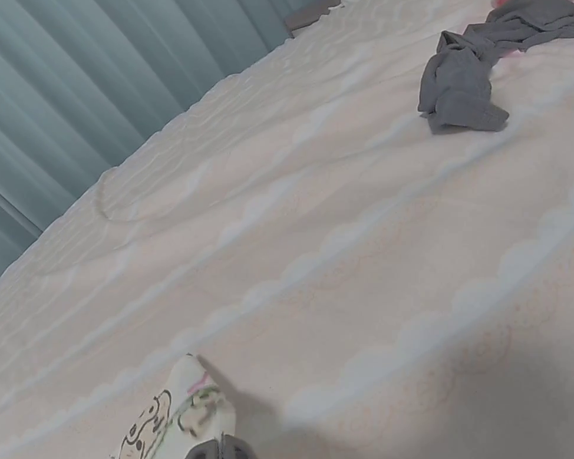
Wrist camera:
What is the distance between the spot at pixel (x=208, y=79) and the spot at pixel (x=20, y=251), measured point to point?
Options: 0.75 m | 1.50 m | 1.06 m | 0.54 m
1.06 m
What is the distance between the spot at pixel (x=45, y=46) and the spot at pixel (x=171, y=126), measured point to point?
Options: 2.13 m | 1.16 m | 0.63 m | 3.93 m
0.63 m
What is the distance between the spot at pixel (x=337, y=250) and the spot at pixel (x=134, y=396), measured point to point?
Options: 0.16 m | 0.08 m
0.16 m
Distance of the spot at pixel (x=171, y=126) from camera < 0.43 m?
Options: No | Yes
No
From the camera, how far is the spot at pixel (x=208, y=79)?
Options: 1.11 m | 0.67 m
1.11 m
Note to self: check how much farther the spot at pixel (x=134, y=396) is from the camera than the spot at pixel (x=347, y=406).
Options: 0.03 m | 0.05 m
0.05 m
Estimate depth: the spot at pixel (x=45, y=46).
Options: 0.48 m | 0.79 m
0.79 m
What's the depth to the spot at pixel (x=20, y=251)?
Options: 0.50 m | 0.98 m
0.98 m
